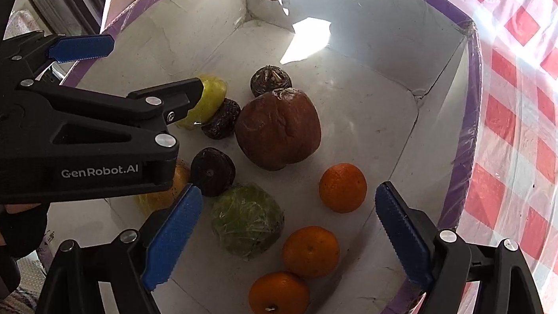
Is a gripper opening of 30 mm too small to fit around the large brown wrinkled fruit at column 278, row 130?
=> Yes.
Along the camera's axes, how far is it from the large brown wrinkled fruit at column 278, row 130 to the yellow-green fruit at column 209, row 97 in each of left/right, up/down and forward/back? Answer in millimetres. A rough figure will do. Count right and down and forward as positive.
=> (-63, -28, 37)
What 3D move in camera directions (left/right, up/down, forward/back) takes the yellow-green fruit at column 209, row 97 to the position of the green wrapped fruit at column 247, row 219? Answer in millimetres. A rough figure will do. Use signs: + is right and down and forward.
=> (41, 92, -45)
